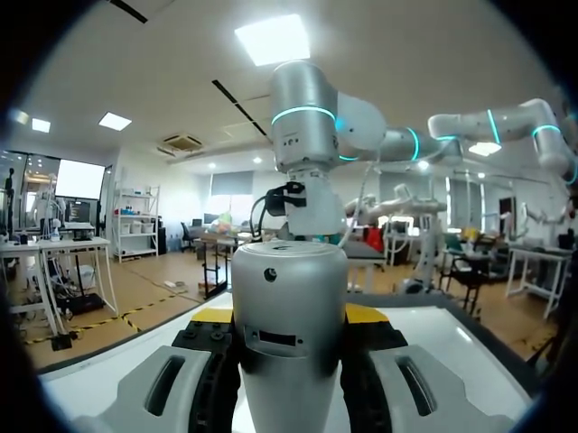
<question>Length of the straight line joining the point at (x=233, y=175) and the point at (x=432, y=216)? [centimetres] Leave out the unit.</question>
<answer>476.0</answer>
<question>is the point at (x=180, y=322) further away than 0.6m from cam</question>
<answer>Nope.</answer>
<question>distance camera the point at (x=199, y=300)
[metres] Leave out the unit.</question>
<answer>1.953</answer>
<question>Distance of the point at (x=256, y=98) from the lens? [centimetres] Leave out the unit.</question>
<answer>219.7</answer>
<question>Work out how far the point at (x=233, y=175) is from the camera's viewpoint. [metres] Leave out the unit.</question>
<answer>5.006</answer>
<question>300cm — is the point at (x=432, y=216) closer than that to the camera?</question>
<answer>Yep.</answer>
